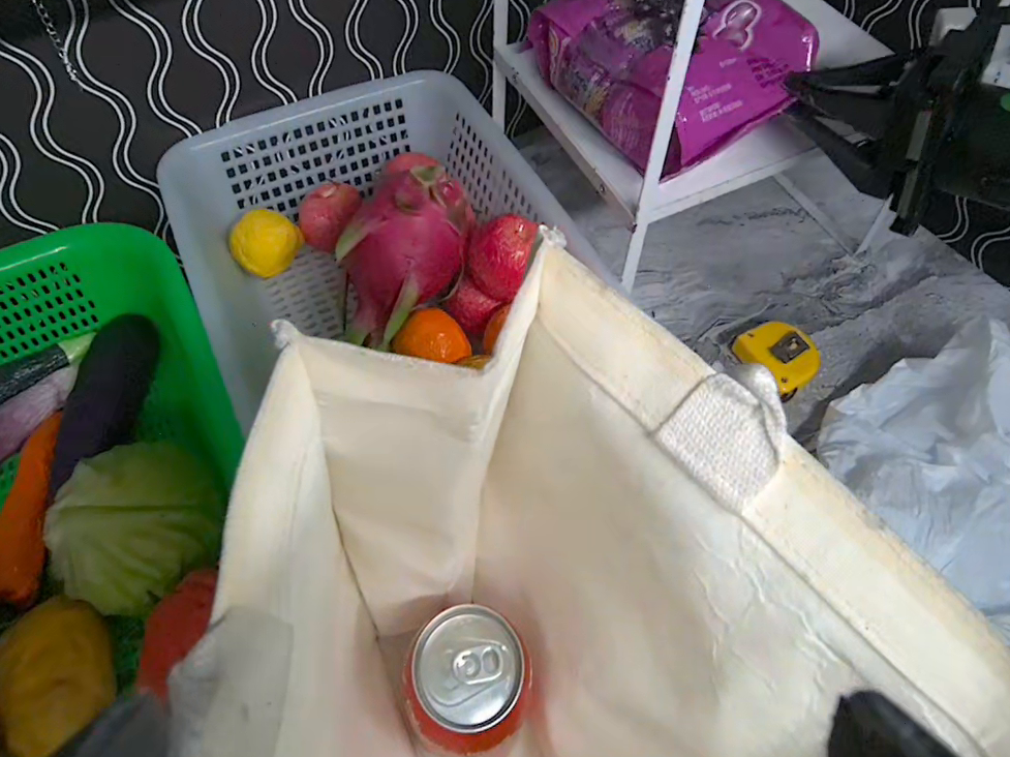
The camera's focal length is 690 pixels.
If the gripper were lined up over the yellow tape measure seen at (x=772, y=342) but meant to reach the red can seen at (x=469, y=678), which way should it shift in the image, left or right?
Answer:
left
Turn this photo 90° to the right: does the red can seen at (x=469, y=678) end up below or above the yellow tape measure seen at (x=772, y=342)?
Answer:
above
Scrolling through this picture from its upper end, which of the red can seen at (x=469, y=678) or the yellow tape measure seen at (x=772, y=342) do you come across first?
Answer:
the yellow tape measure
